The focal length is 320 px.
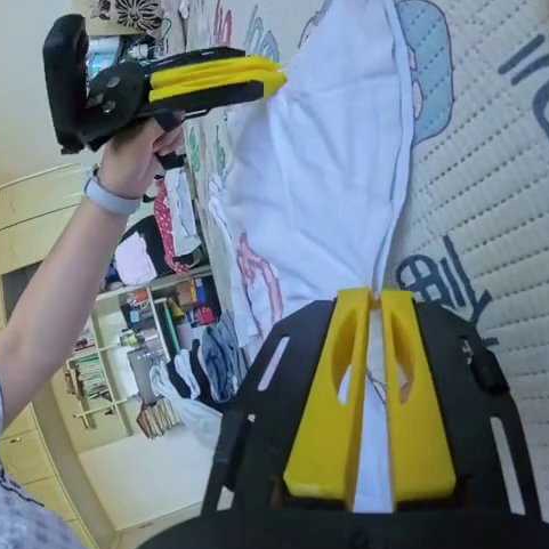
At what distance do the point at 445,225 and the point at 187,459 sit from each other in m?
3.25

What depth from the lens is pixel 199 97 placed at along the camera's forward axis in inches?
9.03

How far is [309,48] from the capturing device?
0.653ft

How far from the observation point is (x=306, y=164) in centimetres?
22.8

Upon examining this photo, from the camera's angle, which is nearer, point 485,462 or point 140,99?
point 485,462

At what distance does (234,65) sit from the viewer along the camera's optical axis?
0.23 meters

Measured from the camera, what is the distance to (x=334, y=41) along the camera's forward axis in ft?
0.57

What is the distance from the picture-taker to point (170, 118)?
24.8cm

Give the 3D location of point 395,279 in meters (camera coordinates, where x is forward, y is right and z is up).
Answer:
(0.177, 0.070, -0.002)

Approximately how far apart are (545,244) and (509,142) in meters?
0.04

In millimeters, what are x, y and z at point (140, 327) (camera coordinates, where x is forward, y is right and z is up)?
(2749, -1183, -426)

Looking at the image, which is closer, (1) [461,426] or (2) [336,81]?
(1) [461,426]

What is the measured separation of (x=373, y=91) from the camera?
0.15 meters

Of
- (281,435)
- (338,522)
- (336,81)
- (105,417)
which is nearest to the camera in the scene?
(338,522)

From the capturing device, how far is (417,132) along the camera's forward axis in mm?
136

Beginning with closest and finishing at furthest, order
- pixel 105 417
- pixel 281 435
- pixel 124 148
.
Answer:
pixel 281 435, pixel 124 148, pixel 105 417

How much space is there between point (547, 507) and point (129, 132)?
382mm

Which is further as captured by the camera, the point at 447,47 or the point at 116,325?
the point at 116,325

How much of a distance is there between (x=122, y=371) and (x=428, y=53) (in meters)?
3.27

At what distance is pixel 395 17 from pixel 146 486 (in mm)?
3548

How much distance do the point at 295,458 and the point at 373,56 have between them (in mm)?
184

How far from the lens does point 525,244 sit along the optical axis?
95 mm

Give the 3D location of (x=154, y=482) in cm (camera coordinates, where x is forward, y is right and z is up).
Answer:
(265.8, -127.4, -188.5)
